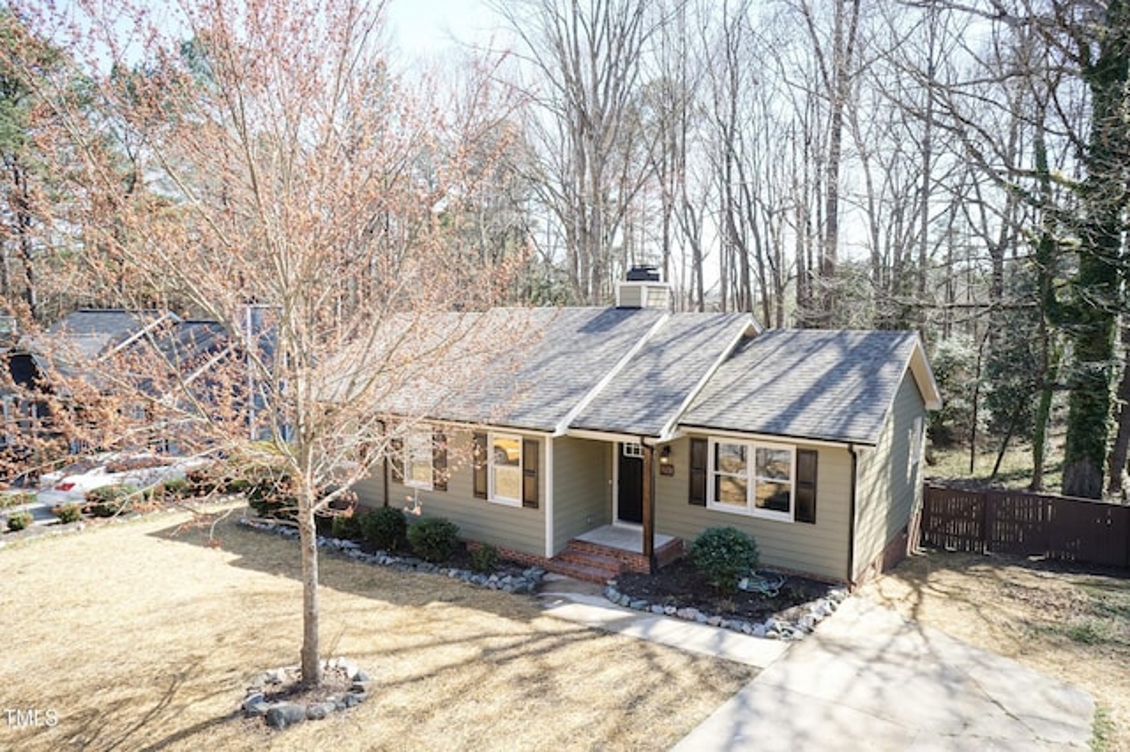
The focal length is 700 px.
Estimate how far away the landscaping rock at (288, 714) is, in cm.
700.4
